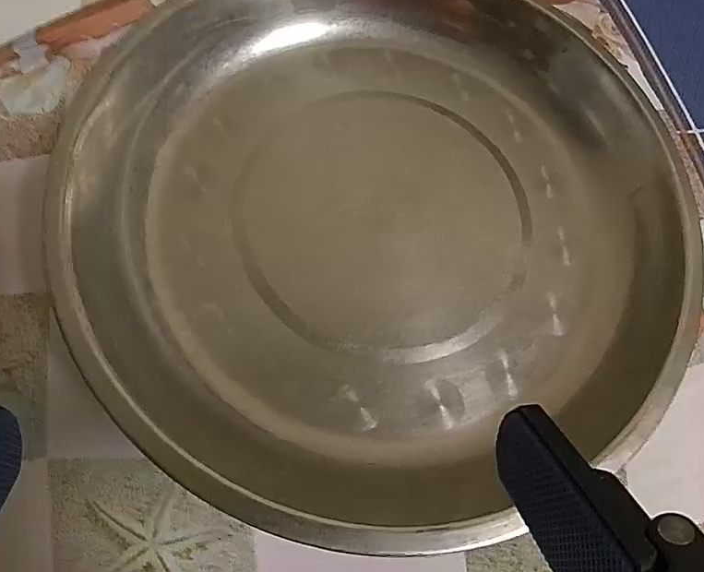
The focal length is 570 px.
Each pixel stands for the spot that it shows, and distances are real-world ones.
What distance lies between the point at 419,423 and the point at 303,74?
14.9 cm

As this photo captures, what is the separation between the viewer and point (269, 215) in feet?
0.671

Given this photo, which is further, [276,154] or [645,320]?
[276,154]

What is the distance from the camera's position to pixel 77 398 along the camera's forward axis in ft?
0.566

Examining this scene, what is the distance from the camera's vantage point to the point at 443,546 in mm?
139

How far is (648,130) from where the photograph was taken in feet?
0.670

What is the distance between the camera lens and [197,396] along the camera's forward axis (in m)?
0.171

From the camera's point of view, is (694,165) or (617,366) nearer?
(617,366)

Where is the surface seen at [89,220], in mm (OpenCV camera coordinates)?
(-87, -21, 172)

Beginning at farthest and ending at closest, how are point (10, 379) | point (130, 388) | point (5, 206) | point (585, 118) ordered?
point (585, 118) → point (5, 206) → point (10, 379) → point (130, 388)

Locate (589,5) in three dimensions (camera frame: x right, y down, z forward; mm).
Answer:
(142, -154, 275)

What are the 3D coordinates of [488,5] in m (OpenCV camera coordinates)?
(0.066, -0.123, 0.228)

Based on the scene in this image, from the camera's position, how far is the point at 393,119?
227mm

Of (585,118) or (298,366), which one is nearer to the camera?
(298,366)

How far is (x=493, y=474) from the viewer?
168 millimetres

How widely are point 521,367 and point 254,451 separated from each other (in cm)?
9.7

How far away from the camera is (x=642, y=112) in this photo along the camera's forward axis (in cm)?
20.5

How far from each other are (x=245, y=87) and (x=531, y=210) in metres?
0.128

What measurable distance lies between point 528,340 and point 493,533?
78 mm

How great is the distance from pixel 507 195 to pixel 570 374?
2.93 inches

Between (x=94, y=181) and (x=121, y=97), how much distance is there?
0.119ft

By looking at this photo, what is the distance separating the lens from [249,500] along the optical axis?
13.8 cm

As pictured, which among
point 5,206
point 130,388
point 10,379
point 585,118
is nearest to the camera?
point 130,388
